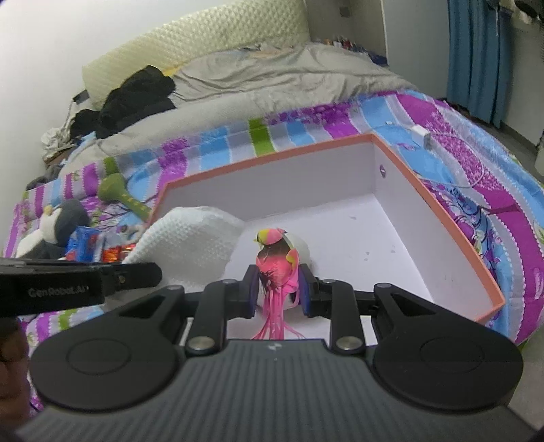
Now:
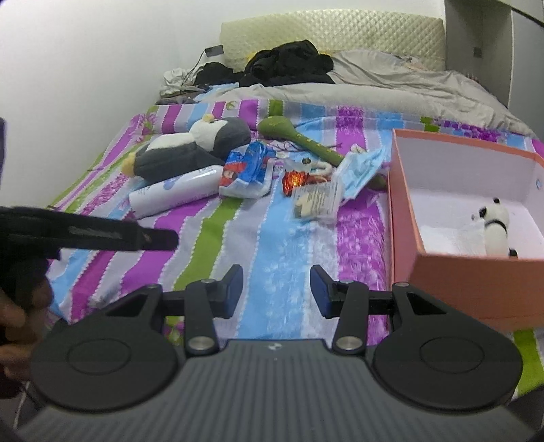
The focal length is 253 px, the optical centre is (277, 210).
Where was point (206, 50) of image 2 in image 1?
[74, 99]
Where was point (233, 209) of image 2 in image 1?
hidden
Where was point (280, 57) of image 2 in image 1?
[122, 98]
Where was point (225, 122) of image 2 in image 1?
[59, 211]
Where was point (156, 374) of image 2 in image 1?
on the gripper
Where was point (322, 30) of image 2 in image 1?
[174, 42]
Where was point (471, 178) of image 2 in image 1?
[282, 195]
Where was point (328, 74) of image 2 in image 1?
[169, 97]
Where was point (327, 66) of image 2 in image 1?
[167, 89]
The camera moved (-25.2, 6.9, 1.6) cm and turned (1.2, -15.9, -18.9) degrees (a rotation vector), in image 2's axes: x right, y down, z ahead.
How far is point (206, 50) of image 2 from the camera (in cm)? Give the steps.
In image 1: (74, 99)
Lens distortion: too large to triangulate
Estimated depth: about 187.8 cm
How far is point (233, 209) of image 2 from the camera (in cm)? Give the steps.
In image 1: hidden, so can't triangulate
Estimated depth: about 46.0 cm
